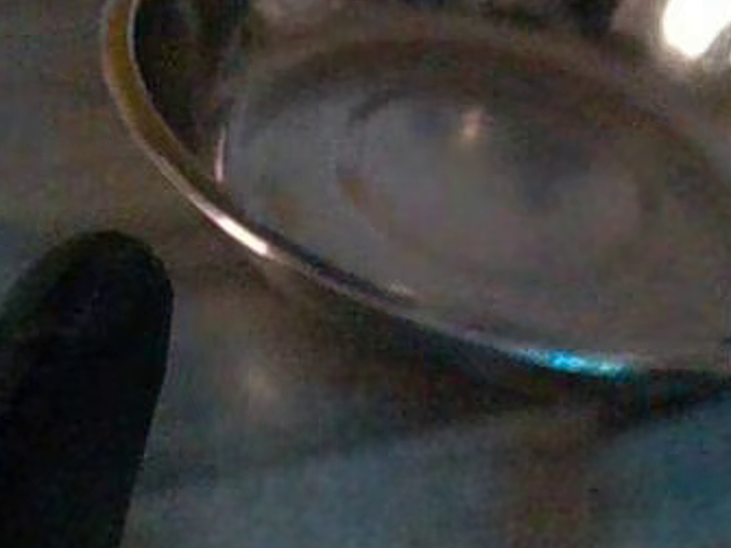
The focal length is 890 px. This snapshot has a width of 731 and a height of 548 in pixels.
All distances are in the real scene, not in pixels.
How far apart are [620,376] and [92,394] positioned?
0.222ft

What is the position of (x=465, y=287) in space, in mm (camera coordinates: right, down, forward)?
(17, 2, 147)

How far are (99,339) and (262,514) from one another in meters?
0.041

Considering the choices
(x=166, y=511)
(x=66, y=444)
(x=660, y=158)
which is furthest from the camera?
(x=660, y=158)

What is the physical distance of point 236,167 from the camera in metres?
0.165

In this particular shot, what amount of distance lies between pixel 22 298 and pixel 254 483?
0.044m

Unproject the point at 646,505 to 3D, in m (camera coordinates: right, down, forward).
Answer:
(0.038, 0.031, 0.119)

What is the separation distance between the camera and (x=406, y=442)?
12.1 centimetres

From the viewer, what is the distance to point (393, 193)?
16.7 centimetres

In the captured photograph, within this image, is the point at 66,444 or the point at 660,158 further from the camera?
the point at 660,158

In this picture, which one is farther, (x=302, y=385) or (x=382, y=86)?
(x=382, y=86)

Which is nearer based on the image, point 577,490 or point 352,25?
point 577,490

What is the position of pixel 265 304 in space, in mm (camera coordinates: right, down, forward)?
(-15, 5, 136)

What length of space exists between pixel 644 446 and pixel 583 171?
0.070 meters

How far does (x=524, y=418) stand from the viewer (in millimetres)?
126

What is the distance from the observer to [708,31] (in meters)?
0.201

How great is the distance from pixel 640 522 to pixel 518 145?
0.088m

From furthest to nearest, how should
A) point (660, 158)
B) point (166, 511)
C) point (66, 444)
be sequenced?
point (660, 158)
point (166, 511)
point (66, 444)

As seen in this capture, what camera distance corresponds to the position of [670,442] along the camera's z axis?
126 mm

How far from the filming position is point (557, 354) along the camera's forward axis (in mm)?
113

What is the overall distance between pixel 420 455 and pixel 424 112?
0.292 feet

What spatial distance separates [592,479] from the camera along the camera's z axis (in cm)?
12.1

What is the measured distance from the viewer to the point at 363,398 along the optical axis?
12.5cm
